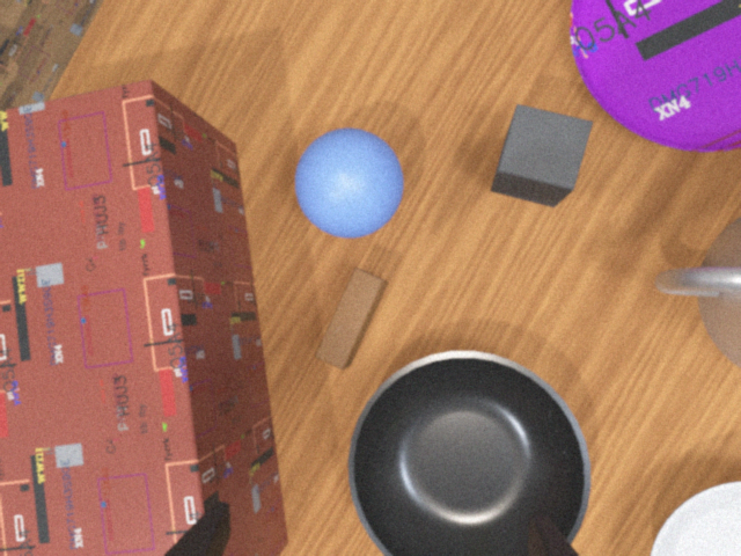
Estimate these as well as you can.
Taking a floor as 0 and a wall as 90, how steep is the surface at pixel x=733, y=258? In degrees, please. 88 degrees
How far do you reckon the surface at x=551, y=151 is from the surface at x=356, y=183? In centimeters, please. 9.2 centimeters
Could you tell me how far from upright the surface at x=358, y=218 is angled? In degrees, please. 37 degrees
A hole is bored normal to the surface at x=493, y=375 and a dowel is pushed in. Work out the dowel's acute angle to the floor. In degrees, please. 44 degrees
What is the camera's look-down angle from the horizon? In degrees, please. 82 degrees
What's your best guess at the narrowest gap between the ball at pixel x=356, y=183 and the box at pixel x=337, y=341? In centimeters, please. 1.5 centimeters
